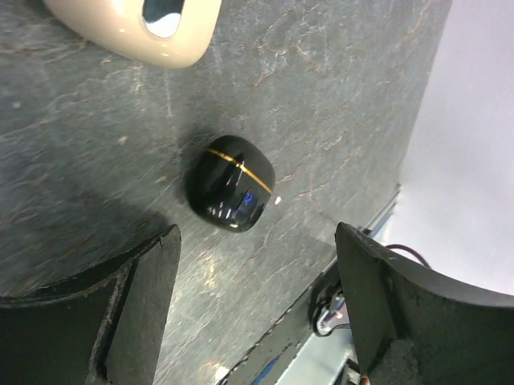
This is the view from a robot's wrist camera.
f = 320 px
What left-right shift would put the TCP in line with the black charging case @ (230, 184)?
Left 12 millimeters.
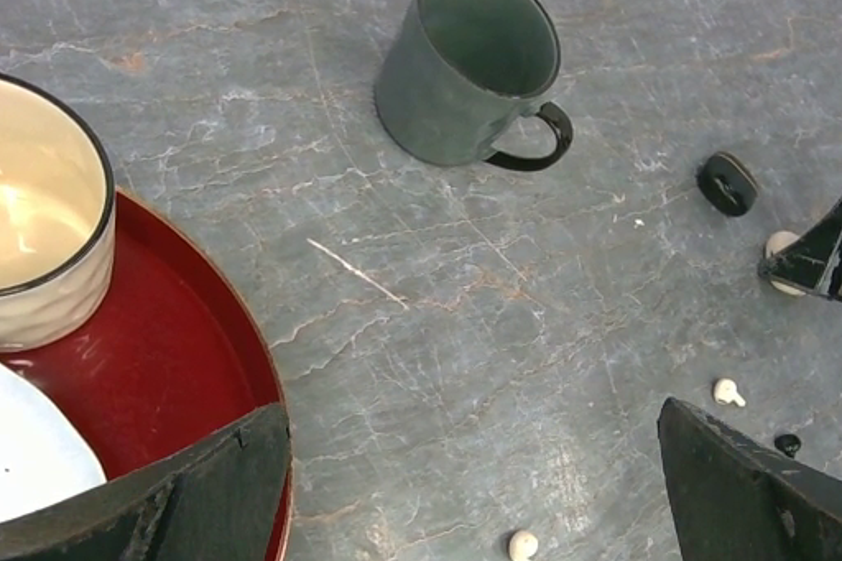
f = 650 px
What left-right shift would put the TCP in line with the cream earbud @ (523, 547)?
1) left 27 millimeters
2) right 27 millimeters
2
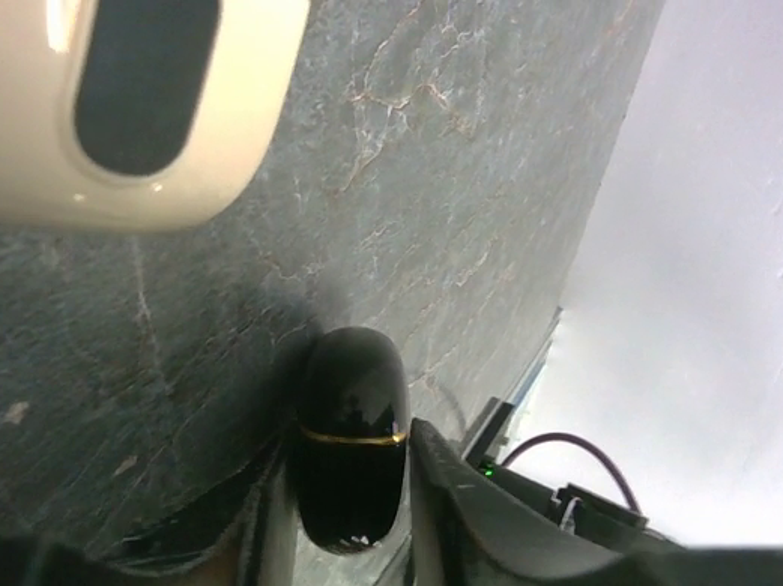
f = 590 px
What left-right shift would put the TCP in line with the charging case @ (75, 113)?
Left 19 millimeters.
